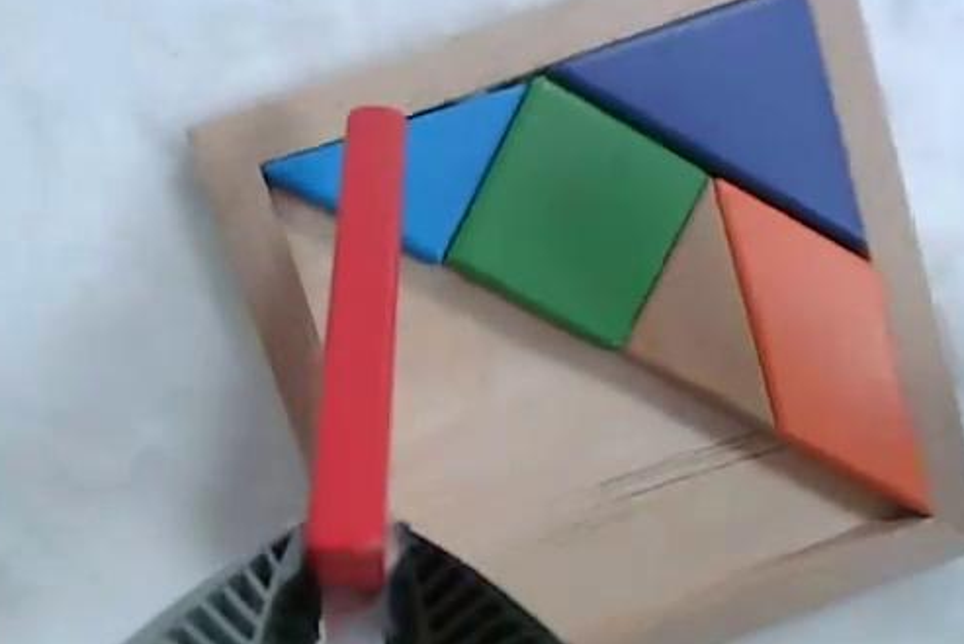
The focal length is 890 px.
which way does the green square need to move to get to the dark blue triangle? left or right?
(a) left
(b) right
=> b
If the robot picked up the dark blue triangle and carried it over to the orange parallelogram, would it move up or down in the image?
(a) up
(b) down
=> b
Which direction, right or left, gets the orange parallelogram over to the green square?
(a) left
(b) right
=> a
Is the green square less than 20 mm wide from edge to edge?
(a) No
(b) Yes
=> a
